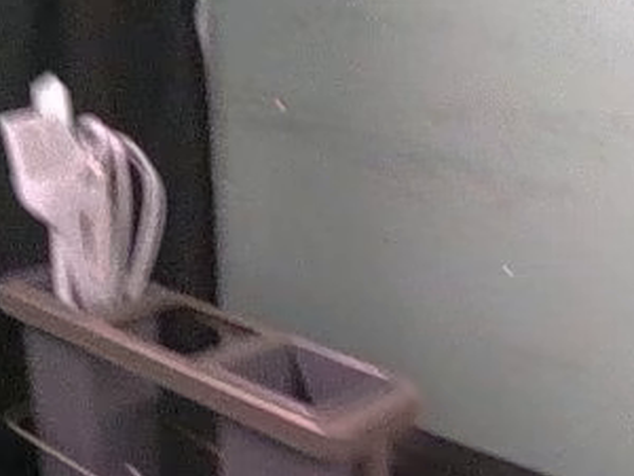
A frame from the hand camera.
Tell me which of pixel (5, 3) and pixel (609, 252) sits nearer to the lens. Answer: pixel (609, 252)
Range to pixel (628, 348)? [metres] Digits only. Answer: 0.826
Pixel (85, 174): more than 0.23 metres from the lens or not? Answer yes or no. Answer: yes
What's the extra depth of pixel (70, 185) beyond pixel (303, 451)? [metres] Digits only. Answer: 0.109
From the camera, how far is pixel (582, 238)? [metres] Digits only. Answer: 0.830
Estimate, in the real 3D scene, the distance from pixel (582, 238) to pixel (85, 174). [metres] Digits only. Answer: 0.559
